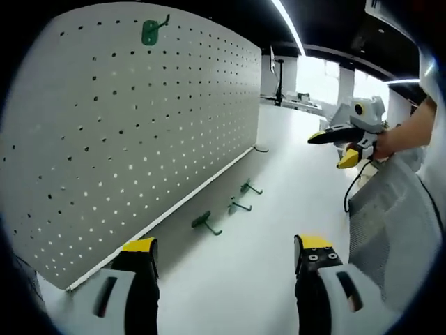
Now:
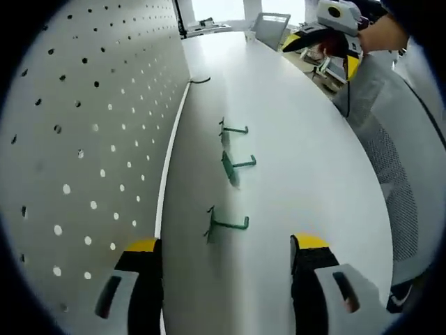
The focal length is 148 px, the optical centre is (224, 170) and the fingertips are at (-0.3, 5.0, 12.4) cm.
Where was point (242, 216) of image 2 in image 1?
[220, 228]
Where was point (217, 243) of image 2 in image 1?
[197, 232]
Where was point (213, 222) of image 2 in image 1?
[203, 221]
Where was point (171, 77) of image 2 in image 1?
[232, 131]
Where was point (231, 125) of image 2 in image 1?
[254, 184]
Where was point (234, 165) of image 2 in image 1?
[237, 204]
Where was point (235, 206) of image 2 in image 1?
[220, 222]
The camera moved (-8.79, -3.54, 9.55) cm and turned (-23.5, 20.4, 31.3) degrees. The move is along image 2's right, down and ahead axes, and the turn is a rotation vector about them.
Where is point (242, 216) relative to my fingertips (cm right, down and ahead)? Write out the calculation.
Same point in image 1: (220, 228)
Lens distortion: small
With the camera's turn undone = (220, 228) rotated by (23.5, -20.4, -31.3) degrees = (183, 176)
Shift in x = 183 - 242 = -59 px
Pixels from centre = 183 - 224 = -41 px
Depth = (focal length * move right - pixels from centre * move ahead) / shift = (148 * (-8.79) - (-41) * 9.55) / (-59) = (-1300.92 - (-391.55)) / (-59) = -909.37 / (-59) = 15.4 cm
Right of the camera = (x - centre x) * depth / focal length = (242 - 224) * 15.4 / 148 = 1.9 cm
Down from the camera = (y - centre y) * depth / focal length = (216 - 170) * 15.4 / 148 = 4.8 cm
Offset = (right, down, depth) - fingertips = (1.9, 4.8, 15.4) - (-0.3, 5.0, 12.4) = (2.2, -0.2, 3.0) cm
Is that point where the fingertips would close? no
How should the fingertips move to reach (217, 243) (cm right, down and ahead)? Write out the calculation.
Same point in image 1: (197, 232)
Lens distortion: small
With the camera's turn undone = (197, 232) rotated by (23.5, -20.4, -31.3) degrees = (166, 192)
Shift in x = 166 - 217 = -51 px
Pixels from centre = 166 - 224 = -58 px
Depth = (focal length * move right - pixels from centre * move ahead) / shift = (148 * (-8.79) - (-58) * 9.55) / (-51) = (-1300.92 - (-553.9)) / (-51) = -747.02 / (-51) = 14.6 cm
Right of the camera ≈ -0.8 cm
Down from the camera ≈ 7.8 cm
Offset = (right, down, depth) - fingertips = (-0.8, 7.8, 14.6) - (-0.3, 5.0, 12.4) = (-0.5, 2.8, 2.2) cm
Is that point where the fingertips would close? no
